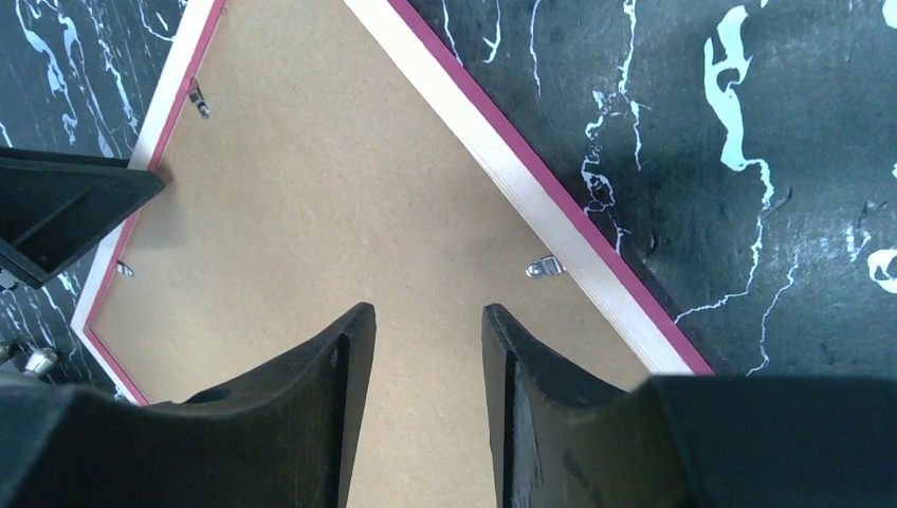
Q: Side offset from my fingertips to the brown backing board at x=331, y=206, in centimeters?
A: Left 5.1 centimetres
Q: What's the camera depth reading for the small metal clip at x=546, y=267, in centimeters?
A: Approx. 19.3 centimetres
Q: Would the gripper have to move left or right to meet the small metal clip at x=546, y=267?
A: Right
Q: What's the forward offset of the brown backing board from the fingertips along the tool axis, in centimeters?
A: Approx. 9.0 centimetres
